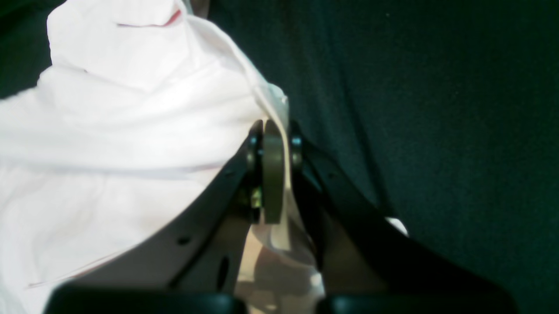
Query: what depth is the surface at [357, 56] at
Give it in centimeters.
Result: 16.1 centimeters.
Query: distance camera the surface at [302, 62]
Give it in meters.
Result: 0.168 meters.
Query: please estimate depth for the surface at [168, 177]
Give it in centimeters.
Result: 15.0 centimeters.
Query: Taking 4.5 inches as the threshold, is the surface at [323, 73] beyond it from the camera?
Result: Yes.
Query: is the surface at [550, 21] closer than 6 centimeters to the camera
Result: No.
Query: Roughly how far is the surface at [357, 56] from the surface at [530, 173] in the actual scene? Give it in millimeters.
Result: 125 millimeters.
